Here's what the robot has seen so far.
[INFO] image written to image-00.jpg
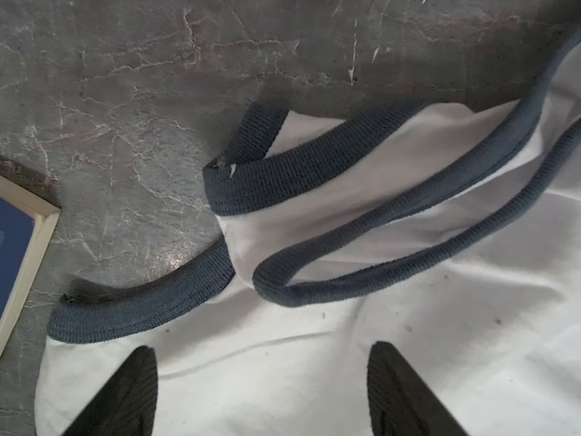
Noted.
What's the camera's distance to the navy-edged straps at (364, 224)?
about 148 millimetres

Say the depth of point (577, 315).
about 156 millimetres

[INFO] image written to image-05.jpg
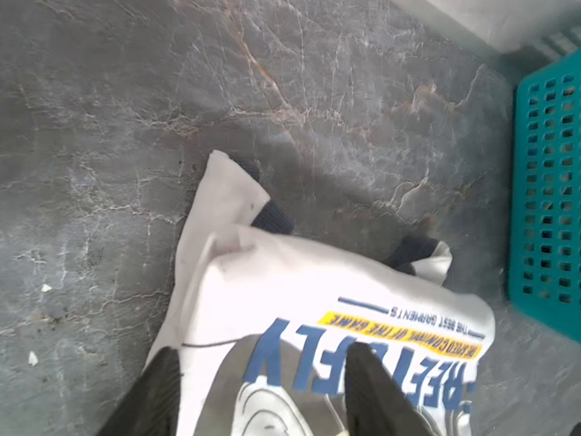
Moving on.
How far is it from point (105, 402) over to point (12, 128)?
about 111 millimetres

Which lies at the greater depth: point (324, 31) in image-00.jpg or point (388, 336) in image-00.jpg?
point (388, 336) in image-00.jpg

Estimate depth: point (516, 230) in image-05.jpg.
about 327 millimetres

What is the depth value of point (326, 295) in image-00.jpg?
about 147 millimetres

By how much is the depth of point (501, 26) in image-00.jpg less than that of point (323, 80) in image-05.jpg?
70 millimetres

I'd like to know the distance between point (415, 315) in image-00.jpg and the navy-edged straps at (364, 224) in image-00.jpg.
about 47 millimetres

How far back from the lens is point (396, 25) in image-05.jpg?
about 257 millimetres

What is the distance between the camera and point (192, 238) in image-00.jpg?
about 173 millimetres

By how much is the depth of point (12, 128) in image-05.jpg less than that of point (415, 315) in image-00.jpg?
37 millimetres

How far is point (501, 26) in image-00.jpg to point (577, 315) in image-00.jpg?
about 111 millimetres

